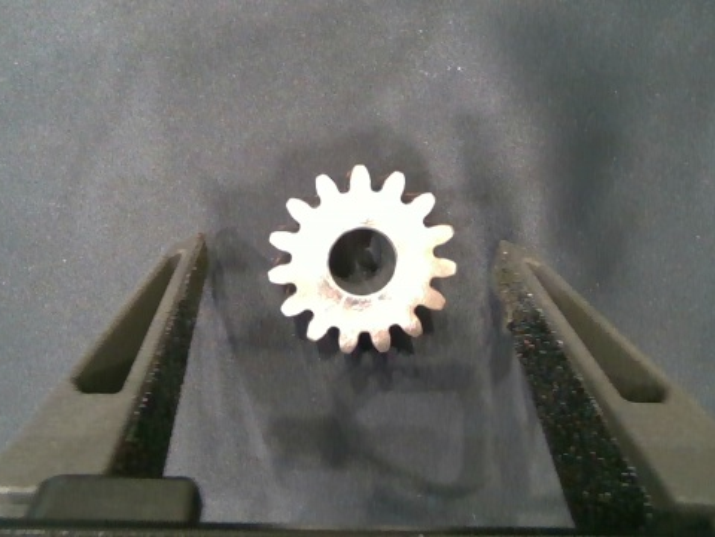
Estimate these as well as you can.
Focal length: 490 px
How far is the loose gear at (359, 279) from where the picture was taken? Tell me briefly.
Roughly 0.125 m from the viewpoint.

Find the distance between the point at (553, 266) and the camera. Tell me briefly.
Maybe 0.139 m.

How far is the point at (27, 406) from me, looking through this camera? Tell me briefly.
Approximately 0.130 m.

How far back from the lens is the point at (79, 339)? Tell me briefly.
Around 0.129 m.

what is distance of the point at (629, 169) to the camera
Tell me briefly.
Close to 0.137 m.

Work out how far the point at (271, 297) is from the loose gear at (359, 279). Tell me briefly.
They're about 0.026 m apart.

